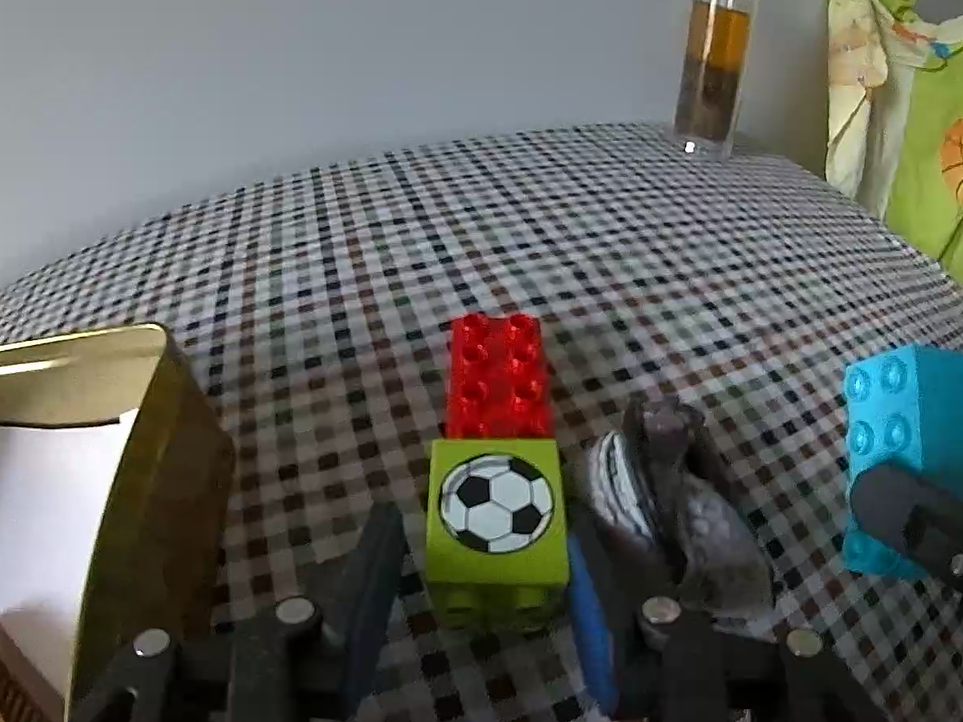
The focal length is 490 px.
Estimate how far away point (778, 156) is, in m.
0.404
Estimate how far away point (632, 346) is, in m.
0.190
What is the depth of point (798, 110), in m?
0.441
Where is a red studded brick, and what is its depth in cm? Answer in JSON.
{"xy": [499, 376], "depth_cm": 15.1}
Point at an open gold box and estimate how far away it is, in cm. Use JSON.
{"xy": [90, 414], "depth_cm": 14.3}
